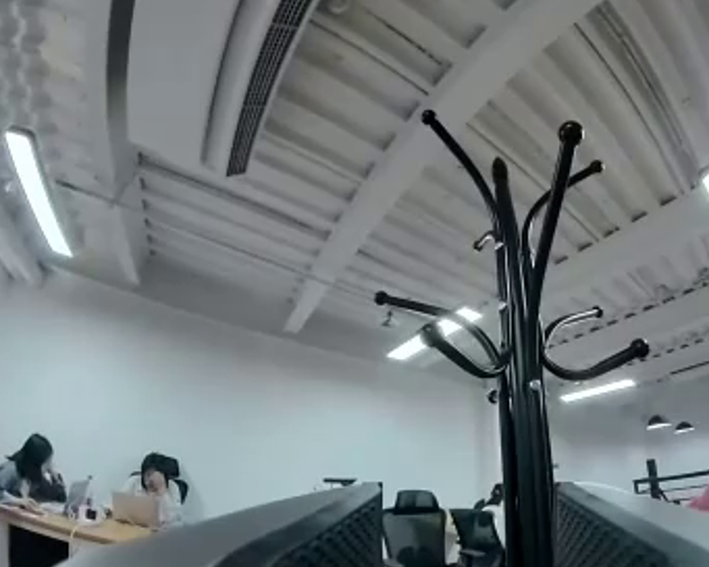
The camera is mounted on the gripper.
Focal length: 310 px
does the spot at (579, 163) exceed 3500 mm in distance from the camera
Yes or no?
No.
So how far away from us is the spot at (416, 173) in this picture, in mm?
1603 mm.
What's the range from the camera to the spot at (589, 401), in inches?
149.1 in.
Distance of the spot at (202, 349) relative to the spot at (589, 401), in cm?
537.0 cm.
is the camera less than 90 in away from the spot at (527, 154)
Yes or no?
Yes.
